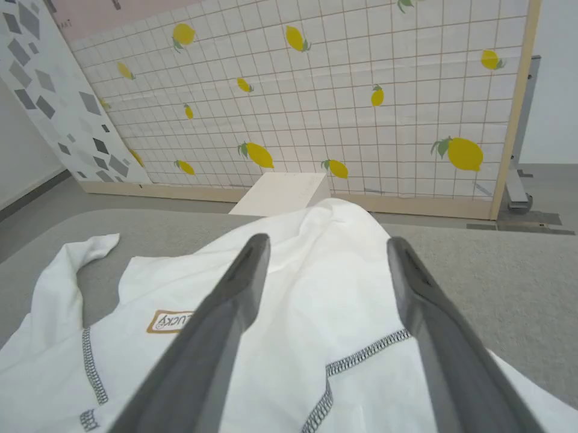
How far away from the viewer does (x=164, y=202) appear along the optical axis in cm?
130.6

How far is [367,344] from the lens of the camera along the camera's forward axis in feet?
0.710

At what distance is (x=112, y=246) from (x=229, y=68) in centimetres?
59.5

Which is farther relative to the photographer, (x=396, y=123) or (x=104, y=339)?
(x=396, y=123)

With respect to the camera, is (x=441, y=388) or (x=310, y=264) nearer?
(x=441, y=388)

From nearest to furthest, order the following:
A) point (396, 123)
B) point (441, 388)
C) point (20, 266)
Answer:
point (441, 388) → point (20, 266) → point (396, 123)

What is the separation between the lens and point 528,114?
70.3cm

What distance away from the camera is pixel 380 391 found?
190mm

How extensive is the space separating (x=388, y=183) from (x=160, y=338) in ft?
2.388

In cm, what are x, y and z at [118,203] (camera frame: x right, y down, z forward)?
(-76.5, -5.9, 140.6)

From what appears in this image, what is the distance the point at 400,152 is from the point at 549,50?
40.4 cm

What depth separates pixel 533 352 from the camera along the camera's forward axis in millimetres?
183

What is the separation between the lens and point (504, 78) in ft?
1.827

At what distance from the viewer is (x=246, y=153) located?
3.201ft

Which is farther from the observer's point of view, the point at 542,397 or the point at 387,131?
the point at 387,131

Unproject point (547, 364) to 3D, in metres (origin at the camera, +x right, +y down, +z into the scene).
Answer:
(0.170, 0.098, 0.175)

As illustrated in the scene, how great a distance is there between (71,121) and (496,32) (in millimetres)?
1438

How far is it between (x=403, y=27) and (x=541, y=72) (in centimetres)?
37.7

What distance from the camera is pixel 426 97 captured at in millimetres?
643

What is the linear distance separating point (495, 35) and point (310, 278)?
622 mm

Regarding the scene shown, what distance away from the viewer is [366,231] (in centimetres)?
27.4

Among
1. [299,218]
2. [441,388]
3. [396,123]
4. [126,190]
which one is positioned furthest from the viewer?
[126,190]

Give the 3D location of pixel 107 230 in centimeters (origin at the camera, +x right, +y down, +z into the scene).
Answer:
(-27.3, 2.1, 47.2)
